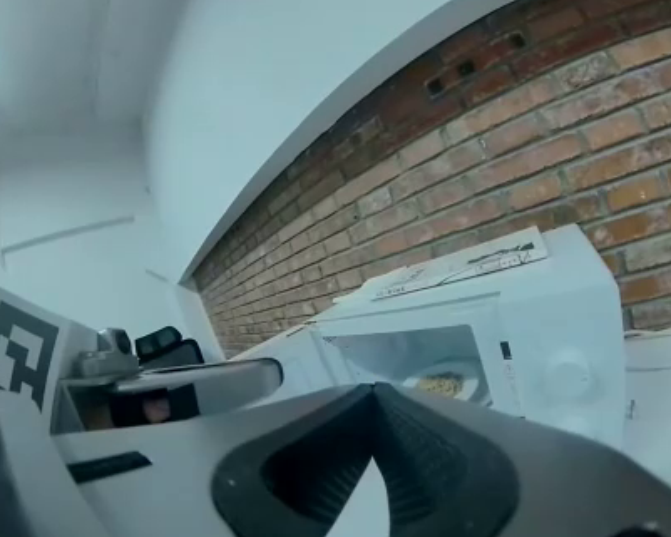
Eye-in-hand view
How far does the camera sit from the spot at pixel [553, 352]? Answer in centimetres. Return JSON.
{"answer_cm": 15.5}

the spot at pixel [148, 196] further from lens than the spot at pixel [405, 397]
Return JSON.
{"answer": true}

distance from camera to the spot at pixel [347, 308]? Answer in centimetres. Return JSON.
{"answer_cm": 41.4}

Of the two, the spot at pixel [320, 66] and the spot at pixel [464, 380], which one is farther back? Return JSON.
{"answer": "spot at pixel [320, 66]"}

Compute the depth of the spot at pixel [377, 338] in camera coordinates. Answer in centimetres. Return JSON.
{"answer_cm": 56.0}

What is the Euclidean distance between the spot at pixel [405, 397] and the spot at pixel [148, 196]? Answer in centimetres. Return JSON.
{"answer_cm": 295.8}

